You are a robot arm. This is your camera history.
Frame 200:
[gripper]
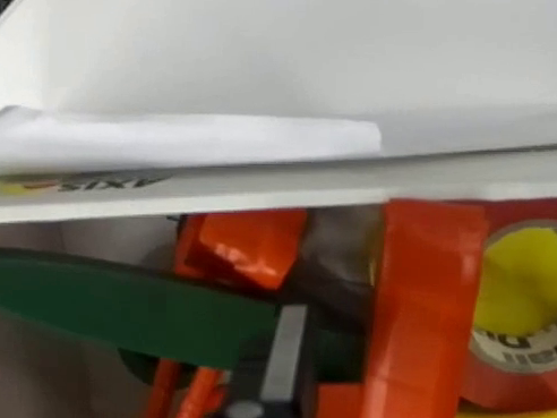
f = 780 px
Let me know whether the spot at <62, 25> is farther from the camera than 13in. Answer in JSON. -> {"estimate": false}
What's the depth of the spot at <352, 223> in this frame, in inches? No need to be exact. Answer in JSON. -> {"estimate_in": 10}
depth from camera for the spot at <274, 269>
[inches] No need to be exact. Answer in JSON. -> {"estimate_in": 8}
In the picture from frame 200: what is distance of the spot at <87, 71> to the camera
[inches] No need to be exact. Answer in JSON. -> {"estimate_in": 10}
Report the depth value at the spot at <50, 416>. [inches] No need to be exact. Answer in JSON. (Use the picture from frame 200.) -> {"estimate_in": 10}
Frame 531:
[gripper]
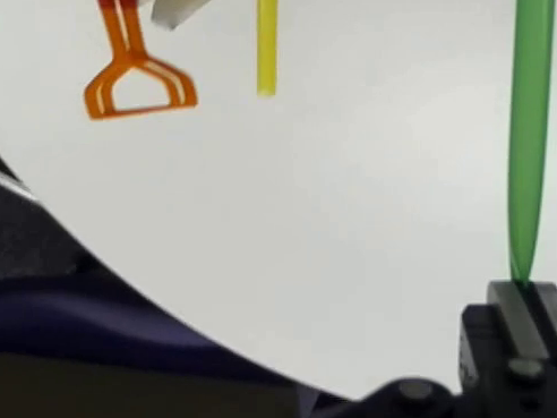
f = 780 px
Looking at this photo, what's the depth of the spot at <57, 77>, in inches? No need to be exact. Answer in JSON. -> {"estimate_in": 18}
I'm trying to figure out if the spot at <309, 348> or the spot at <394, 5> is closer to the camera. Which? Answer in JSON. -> {"estimate": "spot at <394, 5>"}
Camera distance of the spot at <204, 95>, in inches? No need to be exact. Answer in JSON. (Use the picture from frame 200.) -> {"estimate_in": 10}
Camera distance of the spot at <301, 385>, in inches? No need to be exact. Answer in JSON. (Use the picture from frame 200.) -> {"estimate_in": 5}
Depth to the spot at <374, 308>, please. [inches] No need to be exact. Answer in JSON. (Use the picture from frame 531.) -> {"estimate_in": 25}
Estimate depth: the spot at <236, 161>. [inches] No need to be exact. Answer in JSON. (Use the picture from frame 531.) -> {"estimate_in": 20}
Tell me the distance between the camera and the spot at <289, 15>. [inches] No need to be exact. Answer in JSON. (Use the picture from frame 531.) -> {"estimate_in": 17}
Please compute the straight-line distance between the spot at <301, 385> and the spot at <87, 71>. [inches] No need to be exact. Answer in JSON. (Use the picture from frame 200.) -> {"estimate_in": 6}
